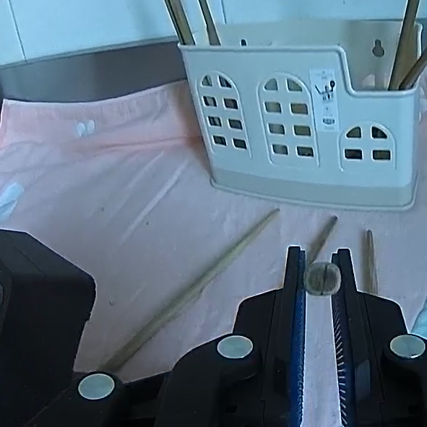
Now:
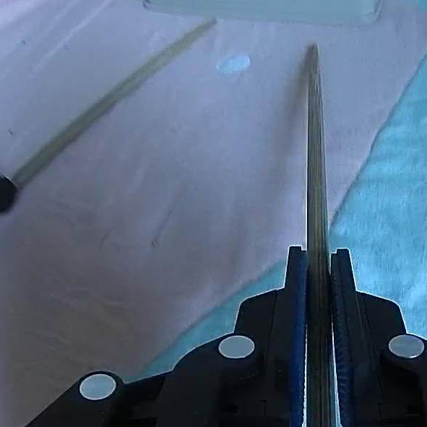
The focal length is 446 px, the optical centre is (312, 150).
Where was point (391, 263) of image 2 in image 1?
out of view
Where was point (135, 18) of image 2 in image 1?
[205, 197]
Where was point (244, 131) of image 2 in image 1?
[314, 317]
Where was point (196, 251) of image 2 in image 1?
hidden
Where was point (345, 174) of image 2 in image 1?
hidden
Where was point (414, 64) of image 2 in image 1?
out of view
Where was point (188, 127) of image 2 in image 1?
hidden
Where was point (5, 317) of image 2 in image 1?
out of view
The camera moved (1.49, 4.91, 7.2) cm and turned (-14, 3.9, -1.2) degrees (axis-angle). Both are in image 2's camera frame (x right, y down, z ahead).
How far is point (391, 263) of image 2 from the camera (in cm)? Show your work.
In image 1: out of view, so can't triangulate
Depth ≈ 16.6 cm
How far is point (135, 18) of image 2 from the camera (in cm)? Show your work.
In image 1: (205, 197)
Lens distortion: too large to triangulate
Depth ≈ 32.6 cm
